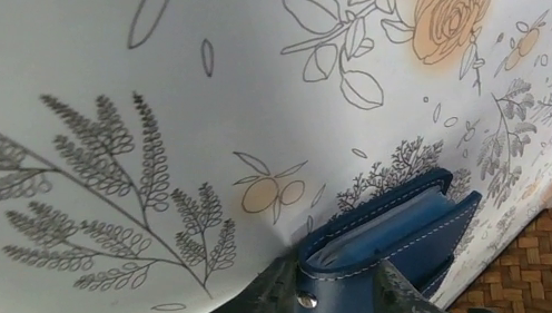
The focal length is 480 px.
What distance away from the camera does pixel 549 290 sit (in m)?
0.294

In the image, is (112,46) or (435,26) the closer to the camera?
(112,46)

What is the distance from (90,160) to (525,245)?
1.022ft

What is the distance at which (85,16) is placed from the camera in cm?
7.3

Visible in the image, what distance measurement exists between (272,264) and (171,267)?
28mm

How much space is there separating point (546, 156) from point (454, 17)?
6.53 inches

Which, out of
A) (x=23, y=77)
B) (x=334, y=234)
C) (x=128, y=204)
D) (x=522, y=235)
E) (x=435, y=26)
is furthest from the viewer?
(x=522, y=235)

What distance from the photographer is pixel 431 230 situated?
0.506 feet

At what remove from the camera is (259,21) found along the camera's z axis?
0.090 m

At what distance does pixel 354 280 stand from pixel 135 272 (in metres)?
0.065

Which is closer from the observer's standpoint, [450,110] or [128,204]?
[128,204]

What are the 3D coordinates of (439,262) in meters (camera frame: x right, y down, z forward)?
(0.065, 0.042, 0.180)

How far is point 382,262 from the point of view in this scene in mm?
133

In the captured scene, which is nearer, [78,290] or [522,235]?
[78,290]

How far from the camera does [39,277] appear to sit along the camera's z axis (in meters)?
0.096

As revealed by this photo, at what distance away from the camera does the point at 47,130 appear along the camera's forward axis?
8.0cm

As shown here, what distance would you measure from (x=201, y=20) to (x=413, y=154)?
9.4cm

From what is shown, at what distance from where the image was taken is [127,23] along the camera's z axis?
0.254ft

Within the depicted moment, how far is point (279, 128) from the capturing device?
0.110 m

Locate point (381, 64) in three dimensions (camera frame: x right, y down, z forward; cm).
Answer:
(2.6, -2.2, 11.7)

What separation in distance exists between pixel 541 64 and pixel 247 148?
0.416ft

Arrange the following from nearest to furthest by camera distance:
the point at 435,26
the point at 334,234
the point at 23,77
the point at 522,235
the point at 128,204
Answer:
1. the point at 23,77
2. the point at 128,204
3. the point at 435,26
4. the point at 334,234
5. the point at 522,235

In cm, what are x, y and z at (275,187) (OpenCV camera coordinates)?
(0.0, 0.8, 12.2)
